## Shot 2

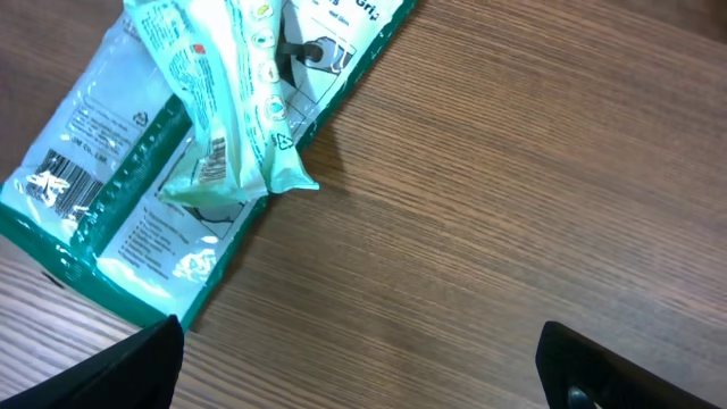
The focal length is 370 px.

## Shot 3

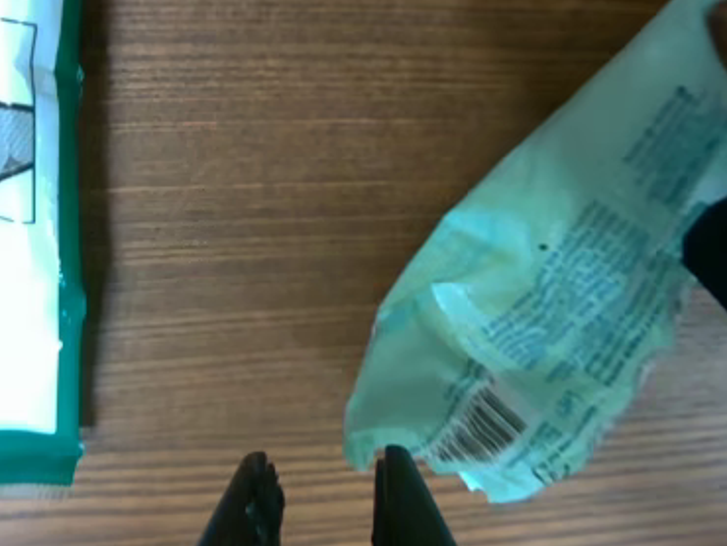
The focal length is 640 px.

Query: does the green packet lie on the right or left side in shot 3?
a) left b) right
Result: b
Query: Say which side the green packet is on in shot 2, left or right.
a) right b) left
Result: b
